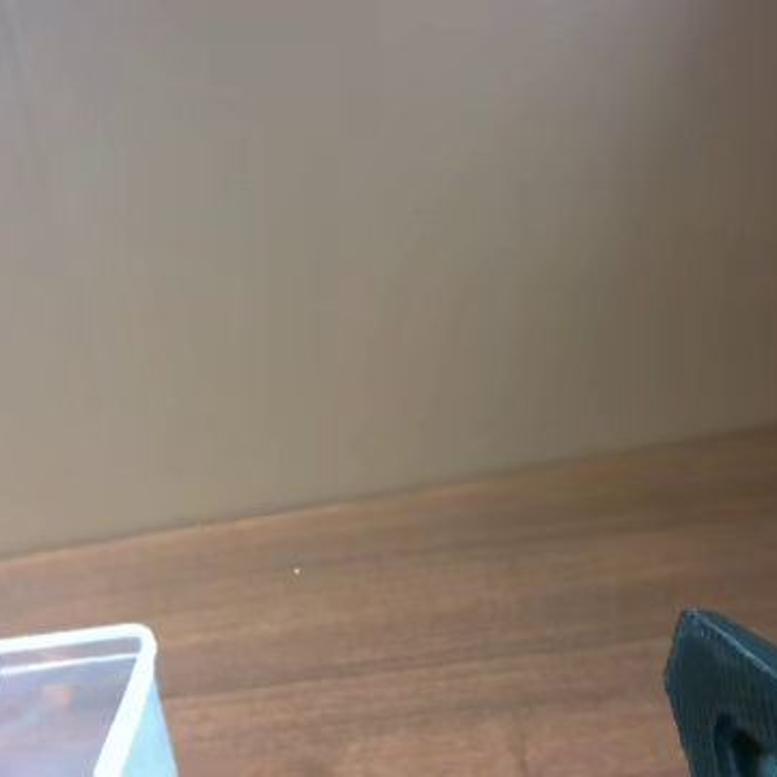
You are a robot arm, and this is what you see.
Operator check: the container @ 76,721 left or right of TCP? left
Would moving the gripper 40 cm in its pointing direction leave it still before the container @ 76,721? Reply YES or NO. NO
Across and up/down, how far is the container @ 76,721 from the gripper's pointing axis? left: 14.0 cm / down: 25.1 cm
